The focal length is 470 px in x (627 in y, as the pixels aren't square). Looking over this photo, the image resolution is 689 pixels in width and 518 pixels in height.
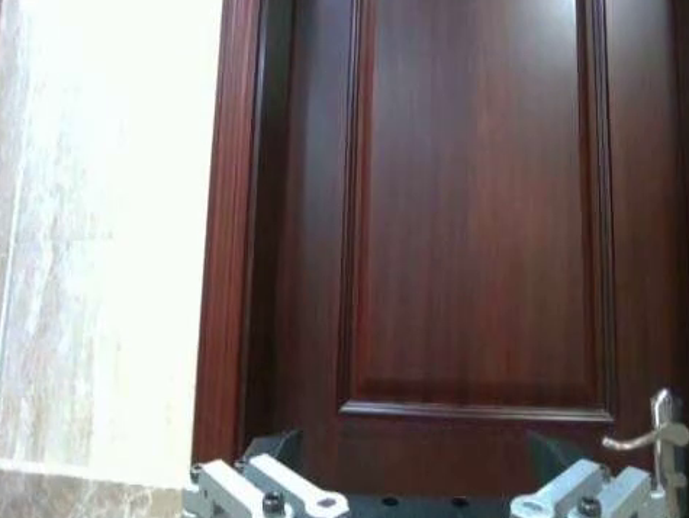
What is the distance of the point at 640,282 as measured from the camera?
2.299ft

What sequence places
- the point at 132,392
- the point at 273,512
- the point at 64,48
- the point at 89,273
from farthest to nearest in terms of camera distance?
the point at 64,48 → the point at 89,273 → the point at 132,392 → the point at 273,512

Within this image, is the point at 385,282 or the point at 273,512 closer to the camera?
the point at 273,512

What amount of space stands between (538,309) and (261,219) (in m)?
0.469

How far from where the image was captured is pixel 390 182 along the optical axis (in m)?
0.835

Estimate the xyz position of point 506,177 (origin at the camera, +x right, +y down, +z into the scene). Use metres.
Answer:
(0.279, -0.105, 0.785)

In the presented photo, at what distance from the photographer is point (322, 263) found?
83.9 cm

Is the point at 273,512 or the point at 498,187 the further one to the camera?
the point at 498,187

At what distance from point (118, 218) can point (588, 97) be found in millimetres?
822

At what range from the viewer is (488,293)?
76.1cm

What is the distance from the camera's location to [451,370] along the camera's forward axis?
75.6 centimetres

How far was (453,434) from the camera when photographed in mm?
738

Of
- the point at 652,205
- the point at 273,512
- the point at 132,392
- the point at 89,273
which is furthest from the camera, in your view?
the point at 89,273

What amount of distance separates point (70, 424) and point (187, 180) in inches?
14.02

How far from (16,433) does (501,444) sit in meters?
0.801

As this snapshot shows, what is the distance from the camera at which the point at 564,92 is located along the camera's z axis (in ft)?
2.569

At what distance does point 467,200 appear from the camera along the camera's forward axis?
79.5cm

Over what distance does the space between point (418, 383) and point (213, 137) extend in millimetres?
454

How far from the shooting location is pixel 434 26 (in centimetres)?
86.5

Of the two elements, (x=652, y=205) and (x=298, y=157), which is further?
(x=298, y=157)

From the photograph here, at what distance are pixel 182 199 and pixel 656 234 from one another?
781 mm

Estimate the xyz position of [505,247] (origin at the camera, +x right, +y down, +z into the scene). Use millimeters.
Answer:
(271, -15, 766)

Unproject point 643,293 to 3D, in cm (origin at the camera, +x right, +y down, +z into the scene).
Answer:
(47.2, 4.0, 69.7)
